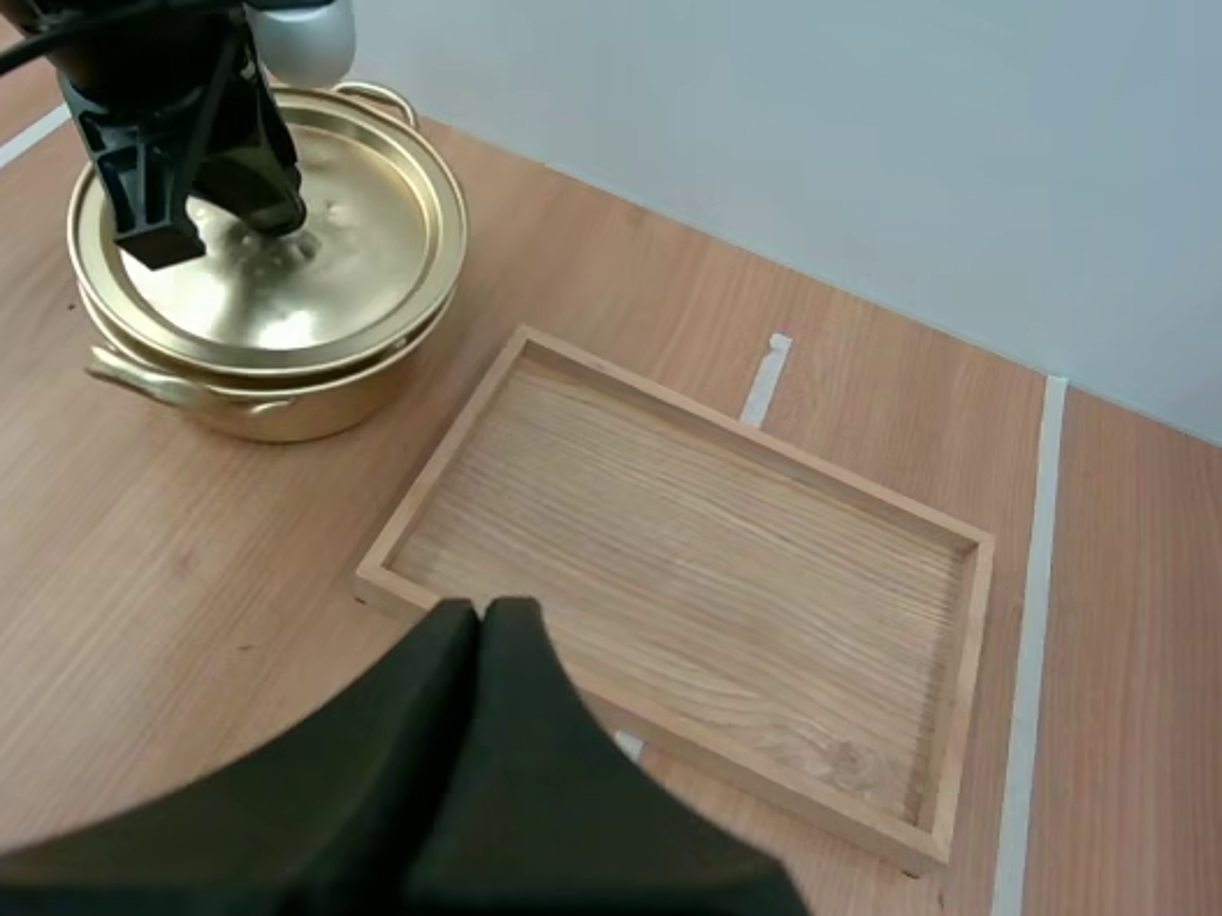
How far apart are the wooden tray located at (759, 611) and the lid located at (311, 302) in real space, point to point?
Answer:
Just about 24.2 cm.
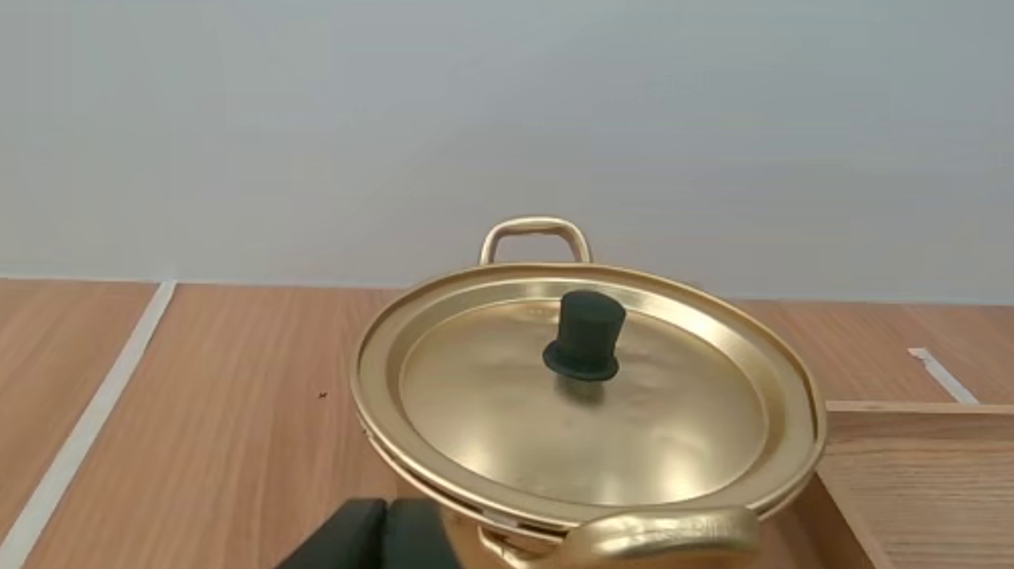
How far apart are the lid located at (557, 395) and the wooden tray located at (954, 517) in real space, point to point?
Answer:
Just about 19.0 cm.
